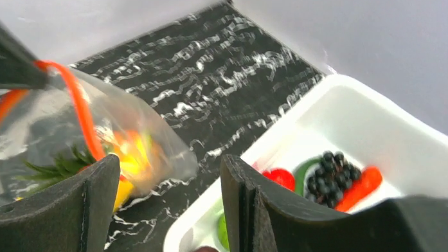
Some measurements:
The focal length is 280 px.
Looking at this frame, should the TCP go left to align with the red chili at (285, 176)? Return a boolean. False
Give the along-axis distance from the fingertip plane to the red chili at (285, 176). Approx. 0.144 metres.
